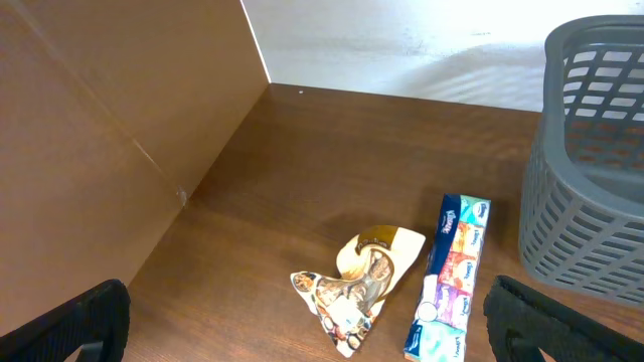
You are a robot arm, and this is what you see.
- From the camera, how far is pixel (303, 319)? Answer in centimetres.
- Somewhere near 52.7 centimetres.
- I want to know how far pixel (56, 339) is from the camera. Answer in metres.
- Depth: 0.063 metres.
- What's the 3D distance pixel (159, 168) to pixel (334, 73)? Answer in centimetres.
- It's about 46.5 centimetres.
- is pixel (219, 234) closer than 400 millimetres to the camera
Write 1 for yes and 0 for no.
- 0
